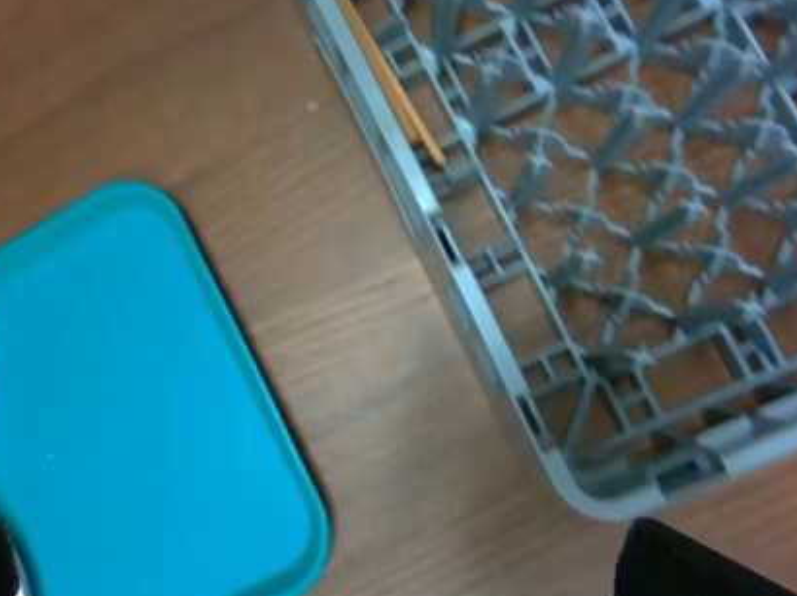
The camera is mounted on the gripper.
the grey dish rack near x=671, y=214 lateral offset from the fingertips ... right by 19 cm
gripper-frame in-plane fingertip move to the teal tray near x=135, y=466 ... left by 12 cm and down by 20 cm
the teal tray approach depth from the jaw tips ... 28 cm
